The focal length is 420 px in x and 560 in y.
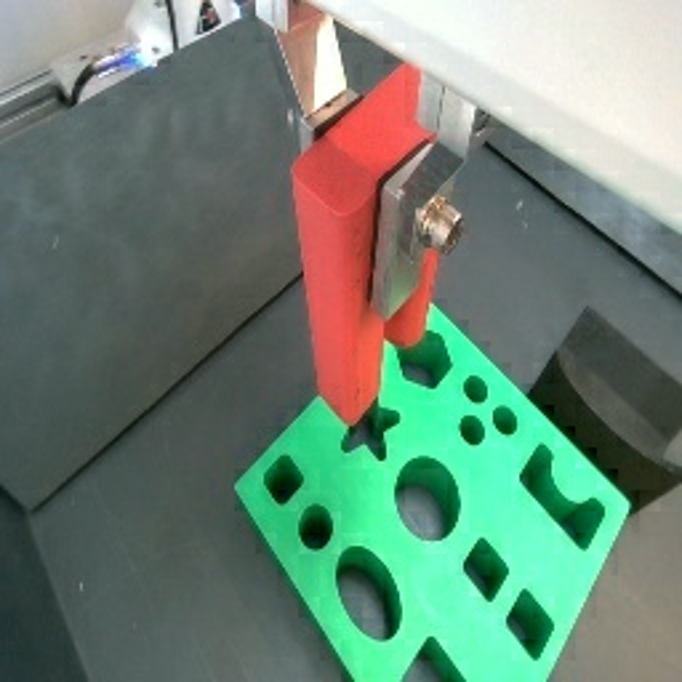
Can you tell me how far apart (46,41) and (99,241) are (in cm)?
56.1

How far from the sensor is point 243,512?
378 millimetres

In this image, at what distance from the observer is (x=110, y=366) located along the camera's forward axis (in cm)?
39.3

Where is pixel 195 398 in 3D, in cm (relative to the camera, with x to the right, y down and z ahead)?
(-14.1, 4.2, 42.7)

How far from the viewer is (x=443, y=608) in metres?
0.301

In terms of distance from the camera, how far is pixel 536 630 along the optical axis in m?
0.313

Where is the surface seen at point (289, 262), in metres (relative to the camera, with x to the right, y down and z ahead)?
(-0.051, -0.070, 0.481)

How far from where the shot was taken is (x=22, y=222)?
34.0 cm

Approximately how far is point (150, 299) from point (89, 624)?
0.711ft

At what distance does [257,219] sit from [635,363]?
0.391m

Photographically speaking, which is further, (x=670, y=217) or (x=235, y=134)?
(x=235, y=134)

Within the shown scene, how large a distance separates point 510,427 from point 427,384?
89mm

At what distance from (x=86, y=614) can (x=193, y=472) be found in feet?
0.383

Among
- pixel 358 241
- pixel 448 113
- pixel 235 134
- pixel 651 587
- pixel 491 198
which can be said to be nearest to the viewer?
pixel 448 113

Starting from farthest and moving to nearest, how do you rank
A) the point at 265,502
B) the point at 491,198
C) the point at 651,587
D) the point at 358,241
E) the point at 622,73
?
1. the point at 491,198
2. the point at 651,587
3. the point at 265,502
4. the point at 358,241
5. the point at 622,73

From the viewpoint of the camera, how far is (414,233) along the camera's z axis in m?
0.121

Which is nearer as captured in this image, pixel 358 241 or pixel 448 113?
pixel 448 113

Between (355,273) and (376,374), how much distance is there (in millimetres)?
69

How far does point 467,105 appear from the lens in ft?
0.324

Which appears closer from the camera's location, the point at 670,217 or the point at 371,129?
the point at 670,217

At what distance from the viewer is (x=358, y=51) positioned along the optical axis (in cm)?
53.1

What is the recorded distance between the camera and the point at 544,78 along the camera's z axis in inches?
2.64

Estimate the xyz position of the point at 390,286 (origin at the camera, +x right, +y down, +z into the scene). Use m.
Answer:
(0.019, -0.014, 0.139)
